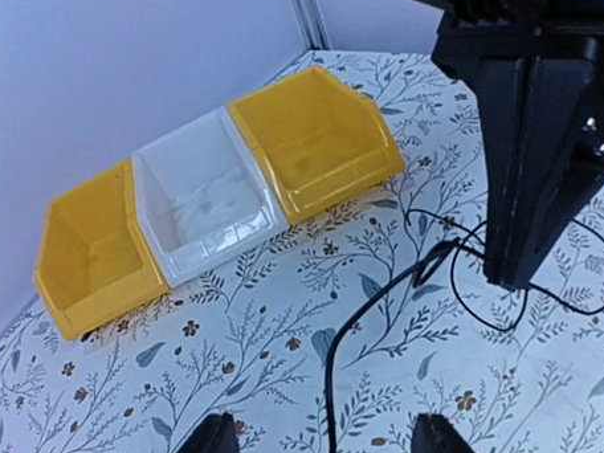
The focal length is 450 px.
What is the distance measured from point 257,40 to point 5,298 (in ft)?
1.77

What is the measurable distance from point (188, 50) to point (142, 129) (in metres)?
0.13

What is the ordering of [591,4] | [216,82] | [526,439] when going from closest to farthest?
[591,4] → [526,439] → [216,82]

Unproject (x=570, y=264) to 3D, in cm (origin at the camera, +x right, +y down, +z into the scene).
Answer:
(20.8, 3.1, 30.8)

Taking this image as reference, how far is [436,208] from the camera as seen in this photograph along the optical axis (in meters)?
0.39

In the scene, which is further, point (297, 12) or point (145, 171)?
point (297, 12)

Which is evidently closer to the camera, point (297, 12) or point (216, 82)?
point (216, 82)

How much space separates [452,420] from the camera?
10.29 inches

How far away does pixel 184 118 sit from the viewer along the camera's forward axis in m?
0.63

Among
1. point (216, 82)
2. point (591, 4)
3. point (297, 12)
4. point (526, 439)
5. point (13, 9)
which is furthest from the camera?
point (297, 12)

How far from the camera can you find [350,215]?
0.42 meters

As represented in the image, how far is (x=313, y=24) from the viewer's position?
754 mm

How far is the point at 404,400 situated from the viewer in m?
0.28

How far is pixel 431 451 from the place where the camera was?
0.08m

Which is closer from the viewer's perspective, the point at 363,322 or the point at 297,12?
the point at 363,322

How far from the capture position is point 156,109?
23.28 inches

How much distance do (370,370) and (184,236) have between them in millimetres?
255

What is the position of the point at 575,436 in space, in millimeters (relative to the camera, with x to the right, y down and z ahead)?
(166, 132, 223)

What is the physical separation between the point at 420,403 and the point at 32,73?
519 mm

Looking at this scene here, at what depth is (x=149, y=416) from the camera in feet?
1.09

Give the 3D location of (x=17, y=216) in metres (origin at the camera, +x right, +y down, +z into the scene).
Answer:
(-0.345, -0.009, 0.475)

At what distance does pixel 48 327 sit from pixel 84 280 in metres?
0.07

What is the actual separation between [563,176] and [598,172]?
0.048ft
